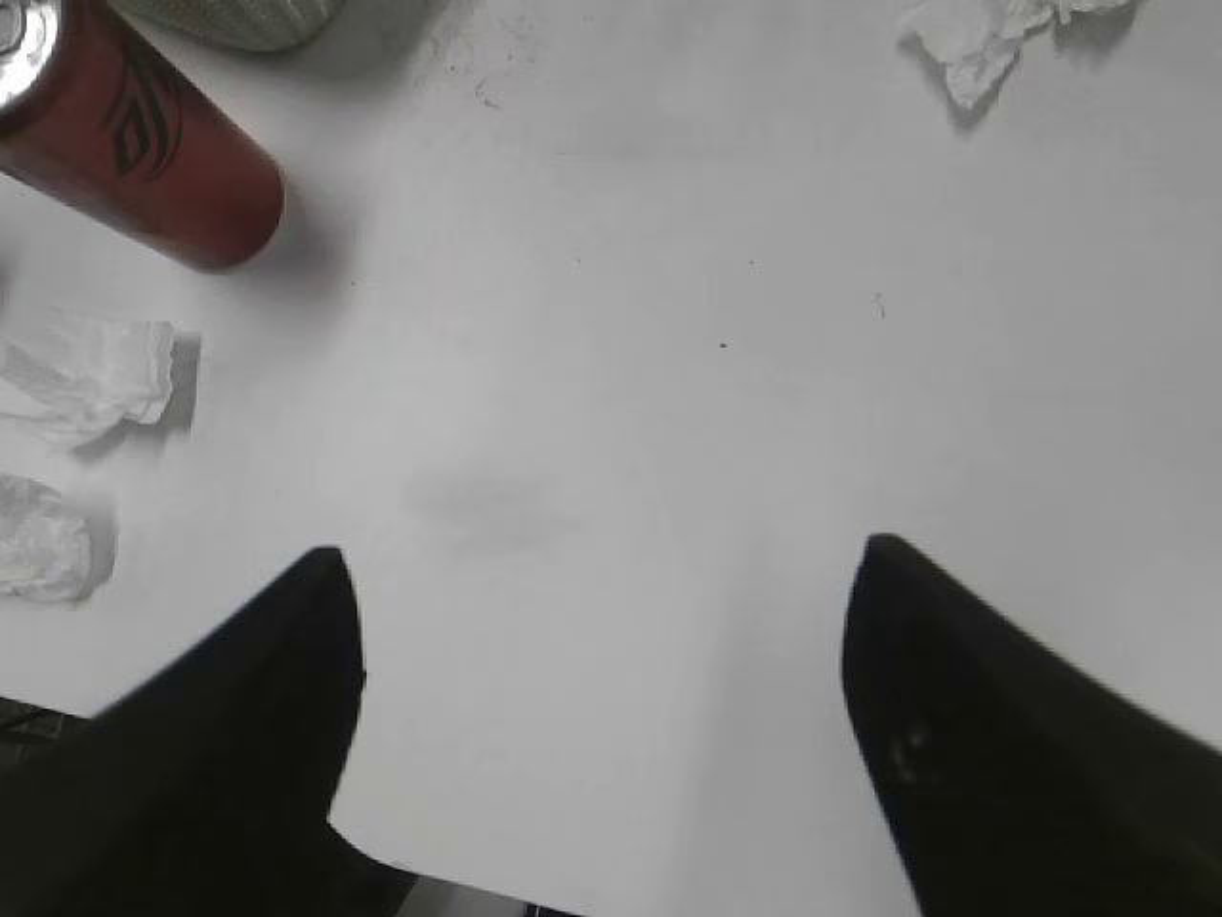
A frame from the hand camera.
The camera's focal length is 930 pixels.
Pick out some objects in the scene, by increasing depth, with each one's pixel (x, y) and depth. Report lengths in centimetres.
1. red can: [94, 119]; 25.5 cm
2. crumpled white tissue: [46, 551]; 34.9 cm
3. crumpled white tissue: [71, 379]; 35.9 cm

